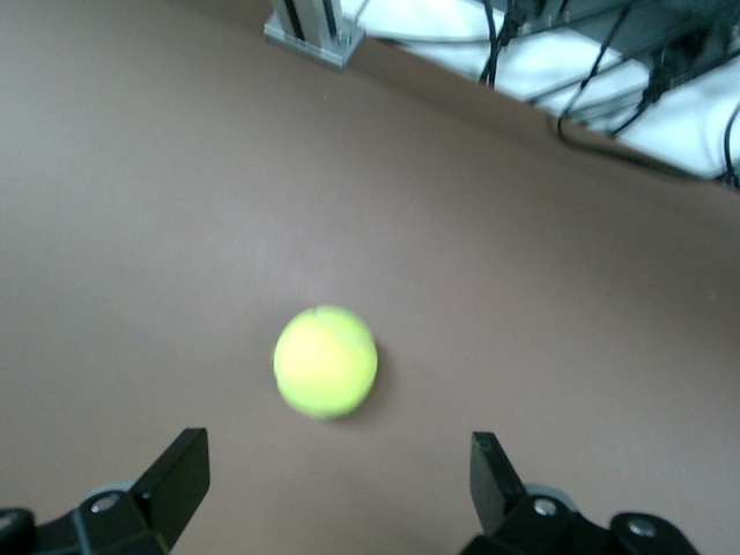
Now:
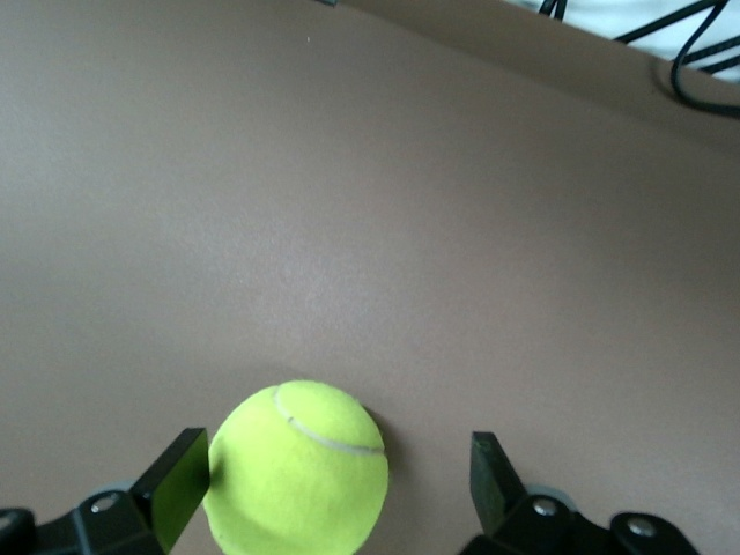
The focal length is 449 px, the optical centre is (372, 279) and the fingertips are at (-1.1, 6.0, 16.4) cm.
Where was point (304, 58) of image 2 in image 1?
[319, 108]
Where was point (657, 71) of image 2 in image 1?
[551, 124]
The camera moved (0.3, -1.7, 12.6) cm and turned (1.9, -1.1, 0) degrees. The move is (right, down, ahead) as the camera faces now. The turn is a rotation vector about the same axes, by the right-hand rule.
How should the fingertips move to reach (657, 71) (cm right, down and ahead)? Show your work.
Same point in image 1: (551, 124)
Lens distortion: small
With the camera's turn undone = (551, 124) rotated by (-1.9, 1.1, 0) degrees = (559, 139)
Parallax in x = 559 − 657 = -98 px
Pixels from centre = 559 − 372 = 187 px
Depth = (focal length × move right − pixels from centre × move ahead) / parallax = (449 × 0.3 − 187 × 12.6) / (-98) = (134.7 − 2356.2) / (-98) = -2221.5 / (-98) = 22.7 cm
Right of the camera ≈ 14.6 cm
Down from the camera ≈ -10.7 cm
From the fingertips = (right, down, depth) − fingertips = (14.6, -10.7, 22.7) − (-1.1, 6.0, 16.4) = (15.7, -16.7, 6.3) cm
Between the fingers? no
